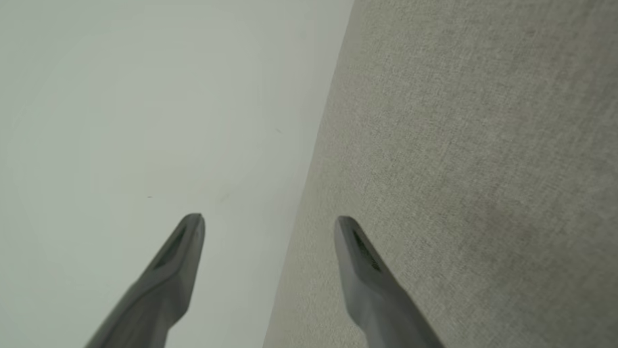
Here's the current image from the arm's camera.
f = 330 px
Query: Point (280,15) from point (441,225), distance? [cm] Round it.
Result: About 49 cm apart.
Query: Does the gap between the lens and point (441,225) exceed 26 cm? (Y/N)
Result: N
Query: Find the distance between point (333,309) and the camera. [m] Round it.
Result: The depth is 0.25 m.
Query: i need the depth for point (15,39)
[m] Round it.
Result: It's about 0.46 m away.
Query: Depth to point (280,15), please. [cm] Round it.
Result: 55 cm, roughly.
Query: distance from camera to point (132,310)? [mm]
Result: Estimated at 67 mm.
